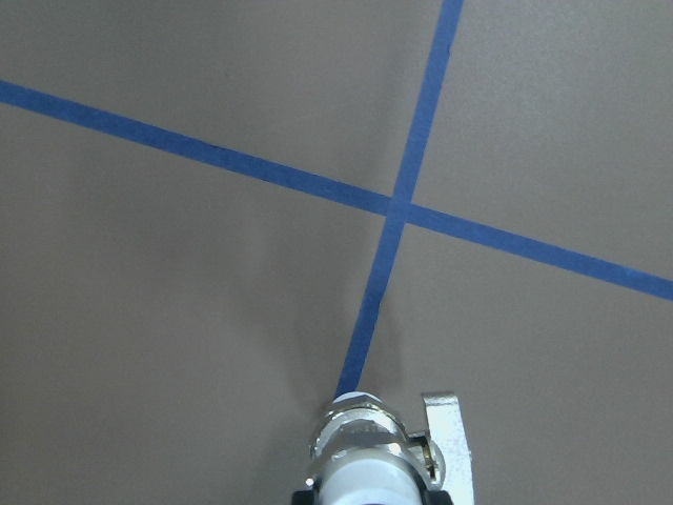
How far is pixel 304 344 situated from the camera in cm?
24.5

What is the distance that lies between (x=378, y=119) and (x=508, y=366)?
0.14 meters

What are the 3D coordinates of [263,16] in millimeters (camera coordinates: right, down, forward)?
(-36, -117, 239)

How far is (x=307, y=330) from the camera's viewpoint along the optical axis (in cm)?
24.5

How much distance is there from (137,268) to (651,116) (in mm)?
272

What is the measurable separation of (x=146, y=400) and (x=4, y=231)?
10.6 cm

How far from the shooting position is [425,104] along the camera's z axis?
24.5 centimetres

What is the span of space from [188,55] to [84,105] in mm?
56

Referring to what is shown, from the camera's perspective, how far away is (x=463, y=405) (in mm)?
251

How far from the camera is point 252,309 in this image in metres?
0.24

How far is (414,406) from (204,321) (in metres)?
0.11

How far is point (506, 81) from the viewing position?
0.25 meters

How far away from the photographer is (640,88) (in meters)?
0.25

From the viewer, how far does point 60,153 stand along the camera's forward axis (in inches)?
9.26

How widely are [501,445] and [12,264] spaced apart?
26.0cm

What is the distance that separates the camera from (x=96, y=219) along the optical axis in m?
0.24

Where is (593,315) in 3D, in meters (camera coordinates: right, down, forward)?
(0.133, 0.031, 0.253)

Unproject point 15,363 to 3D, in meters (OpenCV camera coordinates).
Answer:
(-0.157, 0.053, 0.237)
